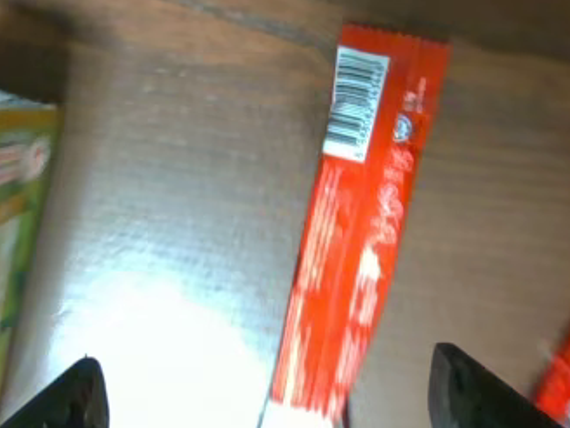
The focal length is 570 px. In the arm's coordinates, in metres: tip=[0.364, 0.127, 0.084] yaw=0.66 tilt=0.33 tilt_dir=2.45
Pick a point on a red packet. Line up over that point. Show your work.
Red packet: pixel (391, 65)
Spot straight below the gripper: (276, 265)
Gap right in the picture ≈ 0.035 m
Gap up in the picture ≈ 0.065 m
Picture right, in the arm's axes = (cos(yaw), sin(yaw)) = (cos(0.66), sin(0.66)) = (0.790, 0.613)
Picture up, in the arm's axes = (-sin(yaw), cos(yaw)) = (-0.613, 0.790)
Move = gap right × picture right + gap up × picture up = 0.035 × (0.790, 0.613) + 0.065 × (-0.613, 0.790) = (-0.012, 0.073) m
New position = tip + move = (0.364, 0.127) + (-0.012, 0.073) = (0.352, 0.200) m
Distance to move = √((-0.012)² + 0.073²) = 0.074 m
Lined up before the move (within 0.02 m)? 0.074 ≥ 0.02, so no
